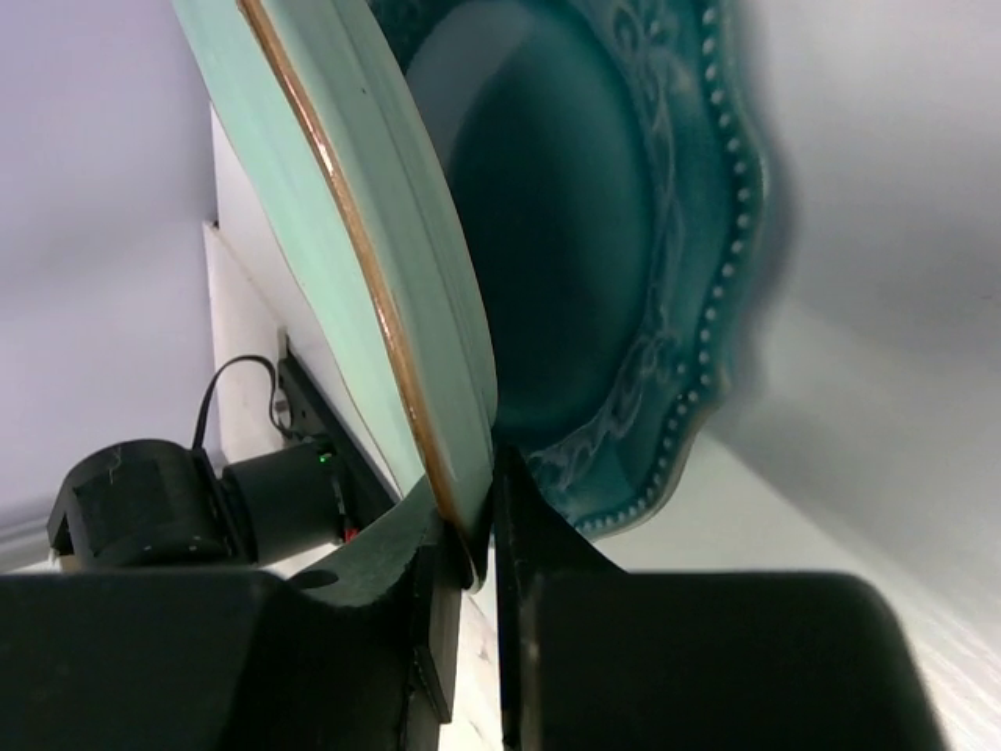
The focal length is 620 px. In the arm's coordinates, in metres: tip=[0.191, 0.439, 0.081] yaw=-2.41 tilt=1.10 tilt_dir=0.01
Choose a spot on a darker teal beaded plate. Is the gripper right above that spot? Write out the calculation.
Darker teal beaded plate: at (626, 266)
Spot straight below the gripper: (585, 433)
Gap right in the image ~ 0.010 m
Gap up in the image ~ 0.045 m
Image right, in the arm's axes = (cos(yaw), sin(yaw)) = (cos(-2.41), sin(-2.41)) = (-0.744, -0.668)
Image up, in the arm's axes = (-sin(yaw), cos(yaw)) = (0.668, -0.744)
Move = gap right * image right + gap up * image up = 0.010 * (-0.744, -0.668) + 0.045 * (0.668, -0.744) = (0.023, -0.040) m
Goal = tip + move = (0.191, 0.439) + (0.023, -0.040) = (0.214, 0.399) m
Length of the move = sqrt(0.023**2 + (-0.040)**2) = 0.046 m
Lined up (within 0.02 m)? 0.046 >= 0.02, so no
